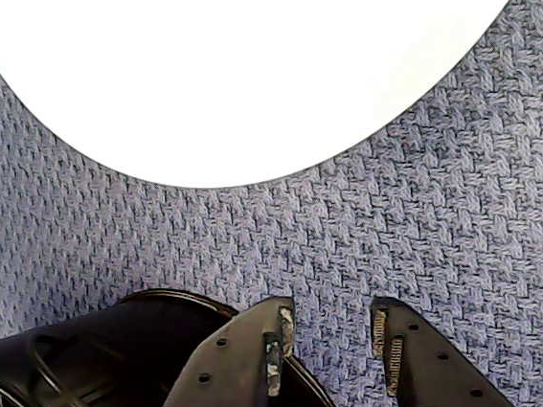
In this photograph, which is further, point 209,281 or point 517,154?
point 209,281

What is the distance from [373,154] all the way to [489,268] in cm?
4.9

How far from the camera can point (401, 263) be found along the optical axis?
15.9cm

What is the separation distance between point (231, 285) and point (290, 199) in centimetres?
4.6

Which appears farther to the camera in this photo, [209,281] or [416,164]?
[209,281]

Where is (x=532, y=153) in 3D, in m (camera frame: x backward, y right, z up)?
(-0.125, 0.070, 0.014)

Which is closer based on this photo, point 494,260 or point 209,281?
point 494,260

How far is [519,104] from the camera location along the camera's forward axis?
12.4cm

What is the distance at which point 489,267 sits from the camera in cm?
14.1

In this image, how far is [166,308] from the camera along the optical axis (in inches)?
7.93

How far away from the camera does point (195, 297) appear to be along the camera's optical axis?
210mm

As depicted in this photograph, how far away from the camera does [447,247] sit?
14.8 centimetres

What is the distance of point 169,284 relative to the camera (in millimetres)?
215

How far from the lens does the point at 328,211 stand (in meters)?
0.169

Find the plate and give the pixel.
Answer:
(247, 68)

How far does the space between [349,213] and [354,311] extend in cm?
3.5

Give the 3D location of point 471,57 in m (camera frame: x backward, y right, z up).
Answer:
(-0.129, 0.054, 0.040)

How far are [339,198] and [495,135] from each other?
0.180 ft
